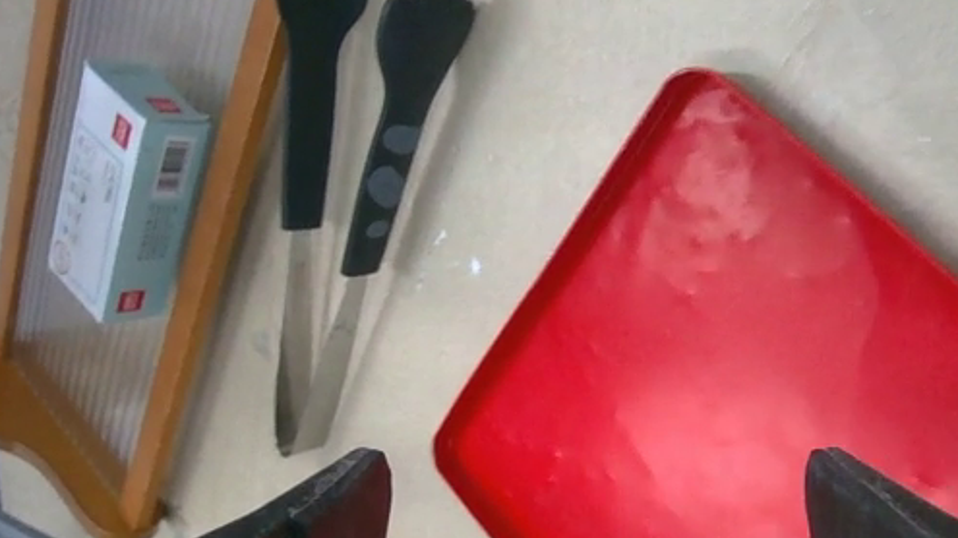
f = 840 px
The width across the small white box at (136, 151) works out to 2.5 inches.
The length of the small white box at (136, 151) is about 4.9 inches.
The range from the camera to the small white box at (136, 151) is 14.4 inches.
